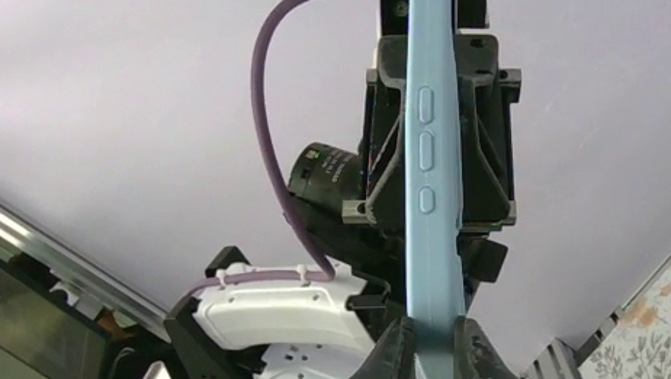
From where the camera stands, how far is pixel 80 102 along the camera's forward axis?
0.86 metres

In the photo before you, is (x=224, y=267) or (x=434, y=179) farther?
(x=224, y=267)

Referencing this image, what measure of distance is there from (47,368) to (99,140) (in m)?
0.34

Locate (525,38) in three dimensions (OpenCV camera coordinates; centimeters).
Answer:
(23.0, -18.3, 75.6)

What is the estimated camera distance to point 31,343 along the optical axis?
890 mm

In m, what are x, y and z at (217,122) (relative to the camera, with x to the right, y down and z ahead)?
(-0.144, -0.081, 0.835)

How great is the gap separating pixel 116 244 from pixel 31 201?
12.1 centimetres

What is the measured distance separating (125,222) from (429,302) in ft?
2.62

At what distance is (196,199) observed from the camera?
862 mm

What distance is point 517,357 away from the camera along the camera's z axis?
84.0 cm

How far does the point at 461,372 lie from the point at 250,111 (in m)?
0.73

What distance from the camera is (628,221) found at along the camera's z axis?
2.552ft

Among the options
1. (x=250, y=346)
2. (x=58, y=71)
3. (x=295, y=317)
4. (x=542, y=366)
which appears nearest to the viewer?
(x=295, y=317)

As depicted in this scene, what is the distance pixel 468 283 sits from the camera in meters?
0.40

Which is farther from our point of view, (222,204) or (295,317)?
(222,204)

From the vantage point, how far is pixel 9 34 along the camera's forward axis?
0.85m

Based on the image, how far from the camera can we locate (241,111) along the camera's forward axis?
2.714 feet

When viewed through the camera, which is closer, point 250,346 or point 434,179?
point 434,179

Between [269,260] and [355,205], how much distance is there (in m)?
0.58

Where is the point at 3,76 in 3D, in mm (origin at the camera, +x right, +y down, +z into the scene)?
(-403, -136, 866)

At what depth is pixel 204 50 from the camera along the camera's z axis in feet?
2.68

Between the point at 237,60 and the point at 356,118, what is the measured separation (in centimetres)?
15.9

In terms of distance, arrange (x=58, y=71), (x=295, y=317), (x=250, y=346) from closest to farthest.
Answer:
(x=295, y=317) → (x=250, y=346) → (x=58, y=71)
